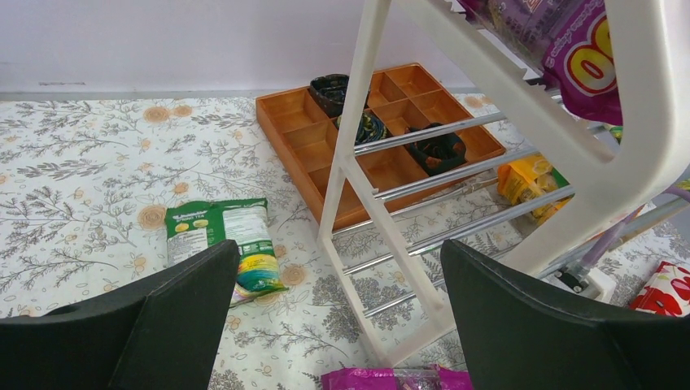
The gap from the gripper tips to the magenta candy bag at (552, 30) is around 5 in.
